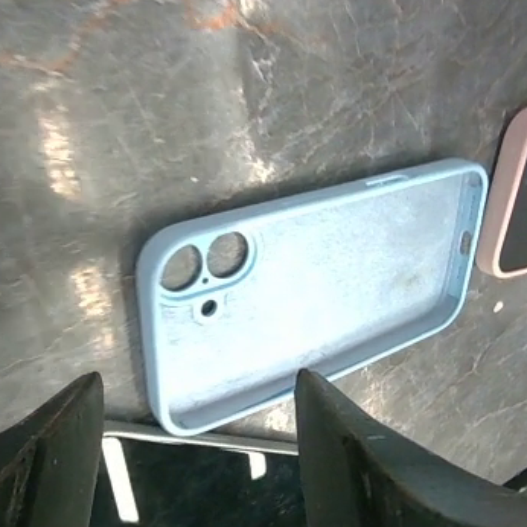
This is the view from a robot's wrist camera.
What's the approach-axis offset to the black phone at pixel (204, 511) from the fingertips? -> 0.008 m forward.
